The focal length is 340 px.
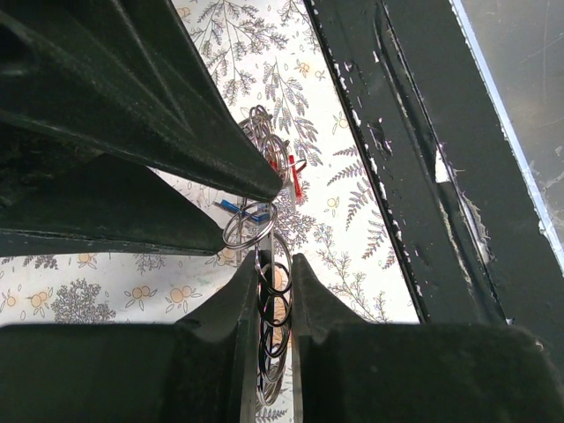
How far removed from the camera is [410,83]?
310 mm

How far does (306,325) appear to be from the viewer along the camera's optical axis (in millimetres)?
74

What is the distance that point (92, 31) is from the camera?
81 millimetres

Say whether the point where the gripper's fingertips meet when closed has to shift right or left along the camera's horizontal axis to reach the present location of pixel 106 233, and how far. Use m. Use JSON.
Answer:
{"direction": "left", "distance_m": 0.049}

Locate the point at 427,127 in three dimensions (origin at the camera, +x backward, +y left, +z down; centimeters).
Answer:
(-30.6, -12.9, -7.9)

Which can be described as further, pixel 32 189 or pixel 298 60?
pixel 298 60

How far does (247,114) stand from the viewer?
0.32 meters

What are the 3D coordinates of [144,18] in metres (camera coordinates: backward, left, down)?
(-0.099, 0.041, -0.058)

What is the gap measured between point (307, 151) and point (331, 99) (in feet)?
0.18

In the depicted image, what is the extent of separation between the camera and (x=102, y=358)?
0.03 metres

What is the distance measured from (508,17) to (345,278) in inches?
11.07

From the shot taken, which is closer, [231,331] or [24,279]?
[231,331]

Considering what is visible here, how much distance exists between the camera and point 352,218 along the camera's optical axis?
1.002 feet

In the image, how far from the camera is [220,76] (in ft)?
1.05

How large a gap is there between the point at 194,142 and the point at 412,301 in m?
0.27

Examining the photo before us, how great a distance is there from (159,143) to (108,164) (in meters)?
0.05

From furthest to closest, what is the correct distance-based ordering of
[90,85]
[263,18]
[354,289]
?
[263,18], [354,289], [90,85]

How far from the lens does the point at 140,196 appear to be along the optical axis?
117 mm

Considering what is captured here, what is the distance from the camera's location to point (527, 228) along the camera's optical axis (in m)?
0.29

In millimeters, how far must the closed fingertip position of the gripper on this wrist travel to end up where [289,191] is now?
166

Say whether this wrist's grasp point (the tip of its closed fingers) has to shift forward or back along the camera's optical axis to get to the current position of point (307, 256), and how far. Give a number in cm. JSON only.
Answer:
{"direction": "forward", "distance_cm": 15.5}

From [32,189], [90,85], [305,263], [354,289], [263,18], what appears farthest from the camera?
[263,18]

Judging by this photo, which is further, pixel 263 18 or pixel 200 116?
pixel 263 18

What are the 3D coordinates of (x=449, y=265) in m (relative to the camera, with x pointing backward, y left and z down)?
(-0.298, -0.145, 0.043)

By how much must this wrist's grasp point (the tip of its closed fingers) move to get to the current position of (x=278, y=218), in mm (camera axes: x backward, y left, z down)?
(-159, 1, -16)

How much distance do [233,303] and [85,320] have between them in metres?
0.29

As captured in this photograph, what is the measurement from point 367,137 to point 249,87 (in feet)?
0.39
